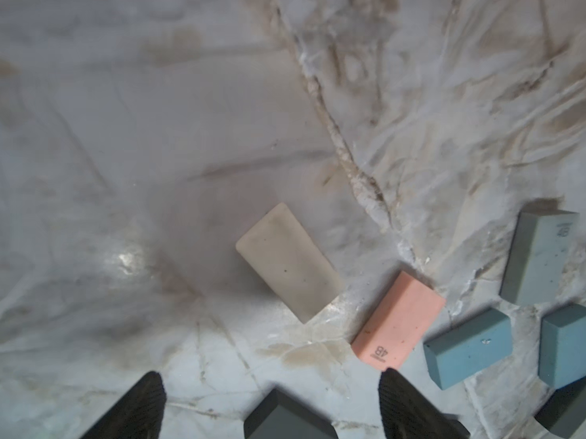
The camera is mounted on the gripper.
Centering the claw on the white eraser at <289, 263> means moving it 0.007 m right and 0.029 m up.
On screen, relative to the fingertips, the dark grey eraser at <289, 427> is lower.
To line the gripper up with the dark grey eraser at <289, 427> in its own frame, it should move 0.008 m right and 0.050 m down.
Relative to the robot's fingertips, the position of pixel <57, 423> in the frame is lower.
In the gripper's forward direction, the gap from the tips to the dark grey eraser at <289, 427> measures 0.014 m.
